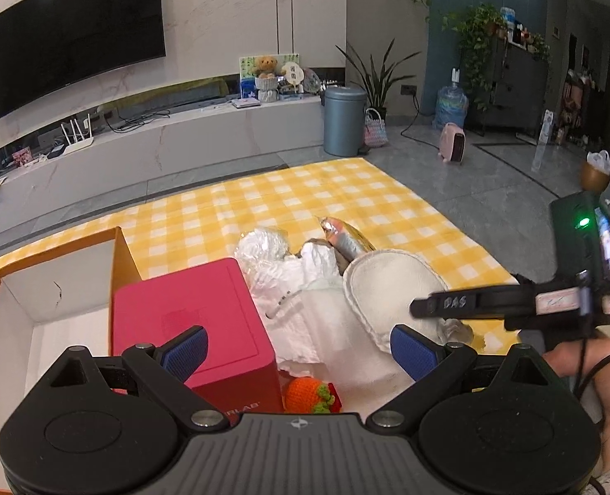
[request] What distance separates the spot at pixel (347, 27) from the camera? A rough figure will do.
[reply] 175 cm
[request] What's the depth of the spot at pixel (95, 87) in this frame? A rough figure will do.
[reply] 135 cm
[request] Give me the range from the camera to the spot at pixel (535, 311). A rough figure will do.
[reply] 15 cm
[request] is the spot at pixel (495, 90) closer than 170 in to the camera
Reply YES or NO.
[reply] YES
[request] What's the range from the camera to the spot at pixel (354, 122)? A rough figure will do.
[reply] 169 cm
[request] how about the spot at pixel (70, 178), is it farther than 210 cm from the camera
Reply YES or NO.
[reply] NO
